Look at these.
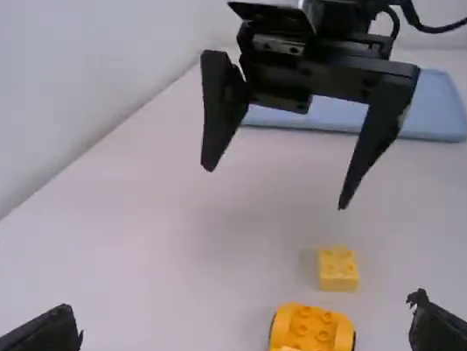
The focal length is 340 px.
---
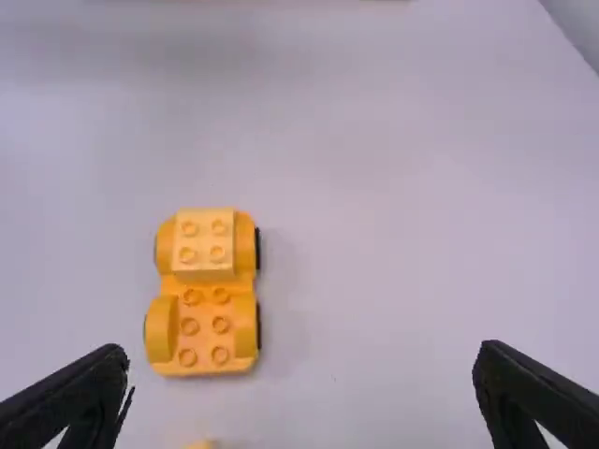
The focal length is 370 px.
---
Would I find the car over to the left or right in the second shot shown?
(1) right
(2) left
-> (2) left
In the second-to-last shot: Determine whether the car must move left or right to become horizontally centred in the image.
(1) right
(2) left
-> (2) left
